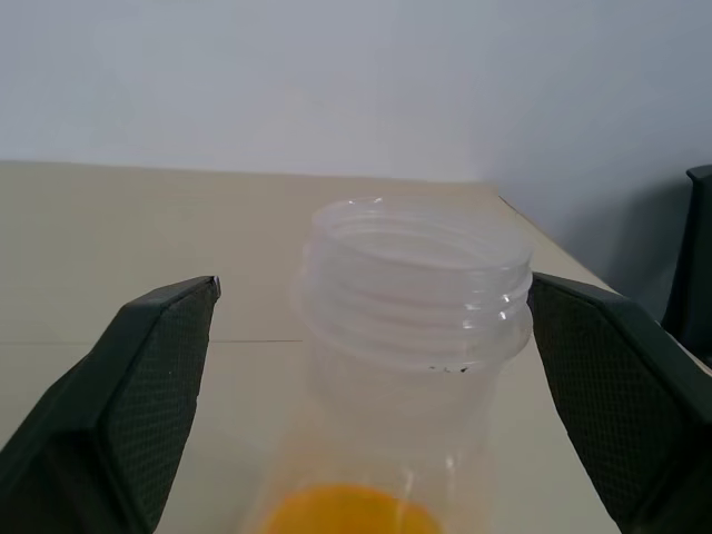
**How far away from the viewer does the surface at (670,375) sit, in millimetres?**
61

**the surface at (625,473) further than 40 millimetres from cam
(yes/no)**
Yes

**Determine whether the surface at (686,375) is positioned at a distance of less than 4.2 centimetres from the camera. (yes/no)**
No

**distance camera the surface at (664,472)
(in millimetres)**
60

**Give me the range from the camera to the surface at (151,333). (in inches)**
2.7

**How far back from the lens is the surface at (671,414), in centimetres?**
5.9

